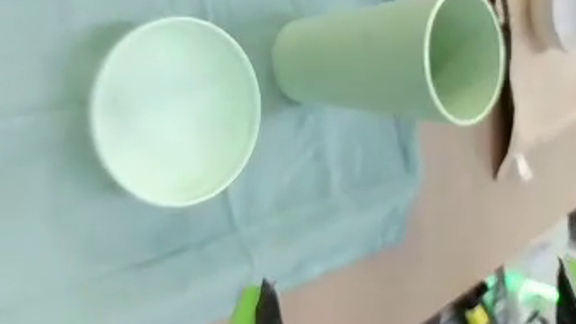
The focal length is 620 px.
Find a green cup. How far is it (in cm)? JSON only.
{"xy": [421, 55], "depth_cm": 36.2}
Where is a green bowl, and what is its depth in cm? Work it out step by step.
Location: (176, 98)
Edge pixels: (175, 17), (175, 207)
Size in pixels = 207 - 17 = 190 px
Physical size: about 12.0 cm
Depth = focal length * physical size / size in pixels = 620 * 12.0 / 190 = 39.2 cm
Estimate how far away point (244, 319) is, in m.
0.112
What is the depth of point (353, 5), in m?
0.537
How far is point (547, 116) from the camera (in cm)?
80.2
